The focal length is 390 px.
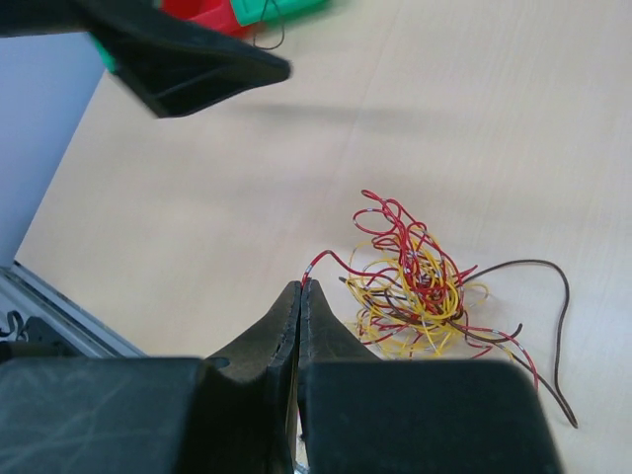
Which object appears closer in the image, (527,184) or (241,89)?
(241,89)

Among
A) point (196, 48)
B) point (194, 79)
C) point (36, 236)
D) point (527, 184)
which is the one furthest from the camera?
point (36, 236)

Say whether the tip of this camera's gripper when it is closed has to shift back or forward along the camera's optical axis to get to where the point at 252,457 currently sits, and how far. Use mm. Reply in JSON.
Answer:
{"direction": "back", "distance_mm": 94}

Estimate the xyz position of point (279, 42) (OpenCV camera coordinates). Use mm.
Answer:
(-44, -230, 454)

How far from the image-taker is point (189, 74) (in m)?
0.22

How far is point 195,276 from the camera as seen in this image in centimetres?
41.1

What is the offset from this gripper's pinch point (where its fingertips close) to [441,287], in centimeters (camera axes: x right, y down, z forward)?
(8.9, 1.3, 11.4)

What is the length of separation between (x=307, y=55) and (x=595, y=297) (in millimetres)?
355

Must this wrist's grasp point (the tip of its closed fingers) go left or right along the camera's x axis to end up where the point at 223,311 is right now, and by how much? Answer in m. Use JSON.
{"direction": "left", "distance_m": 0.087}

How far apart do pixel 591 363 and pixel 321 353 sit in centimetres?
23.4

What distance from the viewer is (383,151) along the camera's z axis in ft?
1.14

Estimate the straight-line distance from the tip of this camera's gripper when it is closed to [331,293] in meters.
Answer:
0.18

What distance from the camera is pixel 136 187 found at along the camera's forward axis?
19.92 inches

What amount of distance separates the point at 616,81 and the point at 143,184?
19.43 inches

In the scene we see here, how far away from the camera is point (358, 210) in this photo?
0.34 metres

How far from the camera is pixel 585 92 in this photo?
0.926 ft

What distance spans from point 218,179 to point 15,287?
384 mm

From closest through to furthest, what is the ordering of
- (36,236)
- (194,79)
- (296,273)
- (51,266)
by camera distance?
(194,79) → (296,273) → (51,266) → (36,236)

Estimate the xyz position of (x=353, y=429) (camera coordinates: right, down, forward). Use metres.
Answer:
(0.003, 0.015, 0.030)

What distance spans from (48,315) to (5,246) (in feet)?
0.74

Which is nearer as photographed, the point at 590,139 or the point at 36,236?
the point at 590,139

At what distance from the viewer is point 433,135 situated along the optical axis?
0.33 metres

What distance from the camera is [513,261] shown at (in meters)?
0.27

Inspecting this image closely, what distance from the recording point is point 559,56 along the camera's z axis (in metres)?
0.30

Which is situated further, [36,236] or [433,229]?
[36,236]

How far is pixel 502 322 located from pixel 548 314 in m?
0.03

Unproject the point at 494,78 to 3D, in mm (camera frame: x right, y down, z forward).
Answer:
(145, -133, 318)
